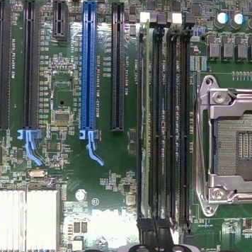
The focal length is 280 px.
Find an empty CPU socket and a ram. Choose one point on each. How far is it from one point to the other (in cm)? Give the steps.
Empty CPU socket: at (248, 139), depth ~ 20.6 cm
Ram: at (146, 121), depth ~ 20.2 cm
Difference across the image ~ 7.7 cm
Depth difference = 20.6 - 20.2 = 0.4 cm
Distance = sqrt(difference across the image**2 + depth difference**2) = sqrt(7.7**2 + 0.4**2) = 7.7 cm
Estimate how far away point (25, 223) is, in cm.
19.0
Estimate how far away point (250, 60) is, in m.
0.208
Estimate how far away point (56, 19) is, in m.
0.194
